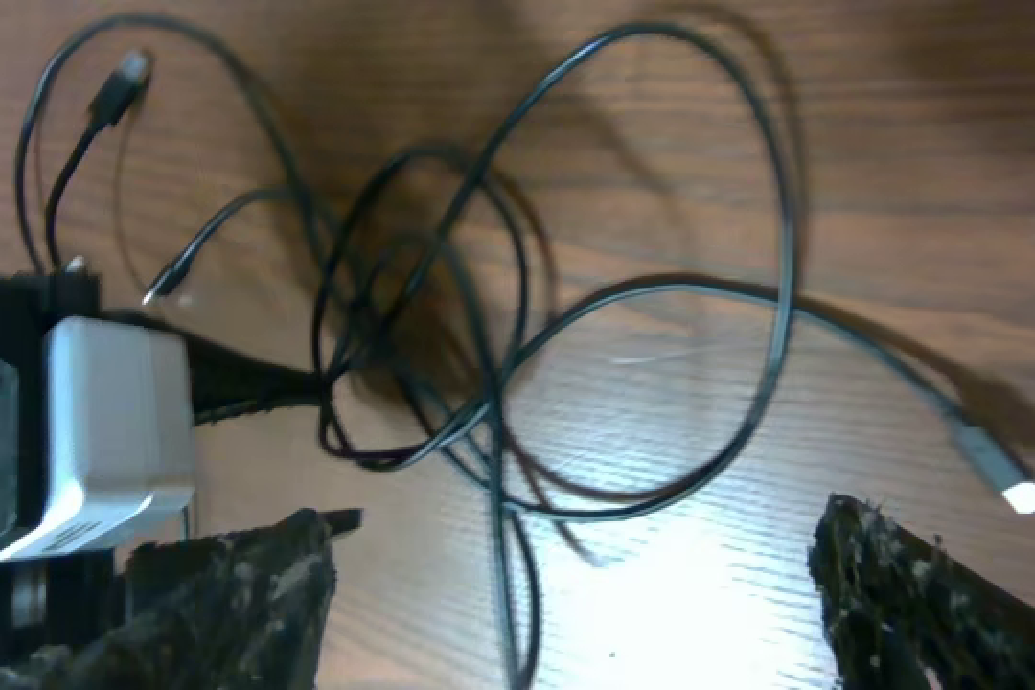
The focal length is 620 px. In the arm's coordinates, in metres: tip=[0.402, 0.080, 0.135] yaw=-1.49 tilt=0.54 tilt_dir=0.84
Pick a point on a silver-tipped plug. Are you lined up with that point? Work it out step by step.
Silver-tipped plug: at (1003, 478)
Spot straight below the gripper: (708, 420)
Offset right in the picture ≈ 0.091 m
Offset up in the picture ≈ -0.010 m
Picture right, in the arm's axes = (cos(yaw), sin(yaw)) = (cos(-1.49), sin(-1.49)) = (0.081, -0.997)
Picture up, in the arm's axes = (-sin(yaw), cos(yaw)) = (0.997, 0.081)
Move = offset right × picture right + offset up × picture up = 0.091 × (0.081, -0.997) + (-0.010) × (0.997, 0.081) = (-0.003, -0.092) m
New position = tip + move = (0.402, 0.080) + (-0.003, -0.092) = (0.399, -0.012) m
Distance to move = √((-0.003)² + (-0.092)²) = 0.092 m
Lined up (within 0.02 m)? 0.092 ≥ 0.02, so no
